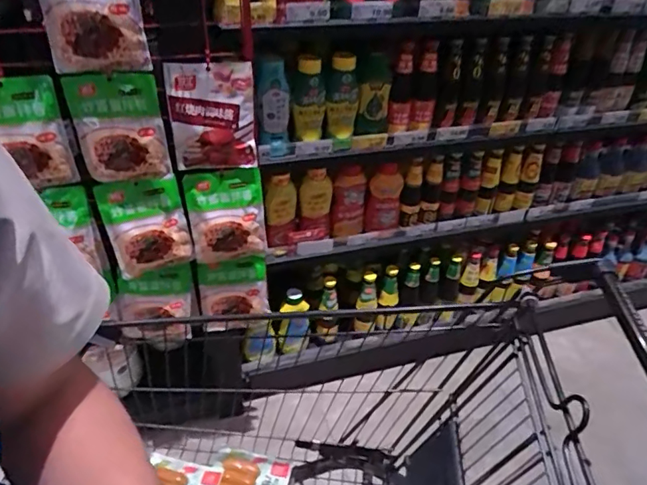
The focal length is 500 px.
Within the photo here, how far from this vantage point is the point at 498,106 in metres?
1.24

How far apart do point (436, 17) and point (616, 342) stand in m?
1.40

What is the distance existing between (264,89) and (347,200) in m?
0.39

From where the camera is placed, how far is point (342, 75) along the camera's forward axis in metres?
1.11

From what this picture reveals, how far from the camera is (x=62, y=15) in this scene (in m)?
0.78

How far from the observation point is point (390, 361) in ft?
5.63

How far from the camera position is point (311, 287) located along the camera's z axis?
155.3cm

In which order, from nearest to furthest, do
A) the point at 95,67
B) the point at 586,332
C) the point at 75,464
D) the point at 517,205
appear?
1. the point at 75,464
2. the point at 95,67
3. the point at 517,205
4. the point at 586,332

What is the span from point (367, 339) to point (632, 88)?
1.10 meters

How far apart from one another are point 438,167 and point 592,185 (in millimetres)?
598

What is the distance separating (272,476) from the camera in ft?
3.11

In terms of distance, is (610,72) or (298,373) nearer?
(610,72)

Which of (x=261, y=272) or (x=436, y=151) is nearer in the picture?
(x=261, y=272)

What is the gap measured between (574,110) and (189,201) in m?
1.05

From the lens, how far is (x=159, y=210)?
3.344ft

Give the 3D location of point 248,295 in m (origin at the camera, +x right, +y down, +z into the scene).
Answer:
(-0.182, 0.129, 1.203)

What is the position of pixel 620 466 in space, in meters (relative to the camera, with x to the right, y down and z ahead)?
(0.874, 0.659, 1.464)

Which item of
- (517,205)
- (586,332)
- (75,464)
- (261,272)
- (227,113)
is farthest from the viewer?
(586,332)

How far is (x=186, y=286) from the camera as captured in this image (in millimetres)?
1164

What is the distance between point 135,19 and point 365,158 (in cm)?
62.4

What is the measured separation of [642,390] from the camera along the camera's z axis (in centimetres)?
179.1

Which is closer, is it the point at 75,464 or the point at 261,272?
the point at 75,464

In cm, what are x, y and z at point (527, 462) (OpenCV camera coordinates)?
(25.5, 27.4, 62.1)
